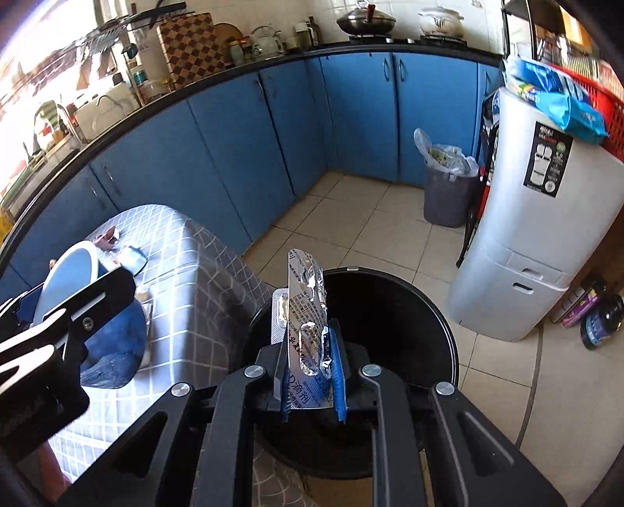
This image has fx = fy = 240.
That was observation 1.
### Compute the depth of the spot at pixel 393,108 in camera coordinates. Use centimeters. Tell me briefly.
The camera is 91.0 cm from the spot at pixel 393,108.

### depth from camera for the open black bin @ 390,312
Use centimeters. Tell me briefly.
About 28.2 cm.

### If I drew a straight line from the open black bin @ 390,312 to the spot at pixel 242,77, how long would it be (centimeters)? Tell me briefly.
They're about 96.6 cm apart.

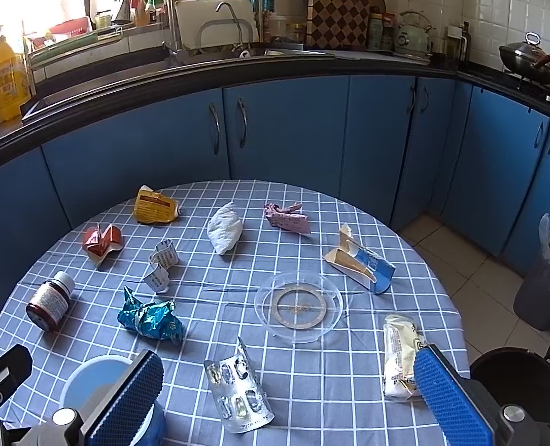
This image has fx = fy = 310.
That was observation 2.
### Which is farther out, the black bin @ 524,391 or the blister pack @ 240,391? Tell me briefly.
Probably the black bin.

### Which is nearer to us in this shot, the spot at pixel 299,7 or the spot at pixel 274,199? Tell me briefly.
The closer one is the spot at pixel 274,199.

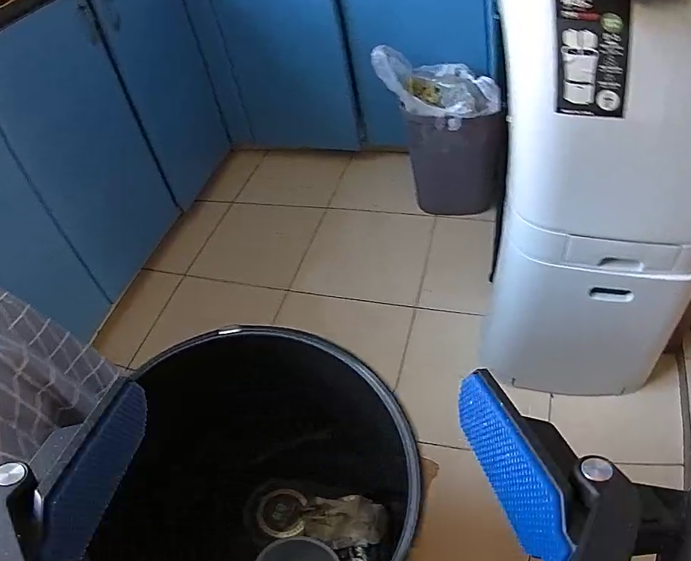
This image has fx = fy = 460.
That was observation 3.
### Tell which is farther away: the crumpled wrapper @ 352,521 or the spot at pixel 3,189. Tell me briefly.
That would be the spot at pixel 3,189.

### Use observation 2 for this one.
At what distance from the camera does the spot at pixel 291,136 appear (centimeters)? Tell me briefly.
Estimated at 77.5 cm.

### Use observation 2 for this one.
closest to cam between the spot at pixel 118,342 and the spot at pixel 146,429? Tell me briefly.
The spot at pixel 146,429, by the look of it.

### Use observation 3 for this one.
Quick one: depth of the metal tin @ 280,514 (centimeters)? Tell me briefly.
The camera is 43.6 cm from the metal tin @ 280,514.

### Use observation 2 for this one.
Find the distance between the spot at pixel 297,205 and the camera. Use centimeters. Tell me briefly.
Its depth is about 43.7 cm.

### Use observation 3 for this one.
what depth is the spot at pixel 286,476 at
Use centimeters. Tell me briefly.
45.7 cm, roughly.

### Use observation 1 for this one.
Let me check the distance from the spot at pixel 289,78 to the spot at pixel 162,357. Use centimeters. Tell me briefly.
Around 120.4 cm.

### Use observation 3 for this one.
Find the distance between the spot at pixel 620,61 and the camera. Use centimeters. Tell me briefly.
35.3 cm.

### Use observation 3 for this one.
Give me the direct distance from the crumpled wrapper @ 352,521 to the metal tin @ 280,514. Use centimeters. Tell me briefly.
It's about 8.2 cm.

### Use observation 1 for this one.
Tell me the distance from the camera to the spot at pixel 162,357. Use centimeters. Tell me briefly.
Estimated at 16.5 cm.

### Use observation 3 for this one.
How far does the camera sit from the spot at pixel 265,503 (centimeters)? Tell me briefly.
I'd say 44.6 cm.

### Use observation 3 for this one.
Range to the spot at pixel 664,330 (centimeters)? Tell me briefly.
Estimated at 61.8 cm.

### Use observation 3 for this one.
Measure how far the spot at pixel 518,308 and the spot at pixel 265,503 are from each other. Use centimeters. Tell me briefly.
It's about 46.8 cm.

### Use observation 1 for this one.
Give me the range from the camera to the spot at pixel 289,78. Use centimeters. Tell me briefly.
Somewhere near 88.5 cm.

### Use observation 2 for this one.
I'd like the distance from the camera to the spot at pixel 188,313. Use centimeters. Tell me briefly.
Depth: 31.3 cm.

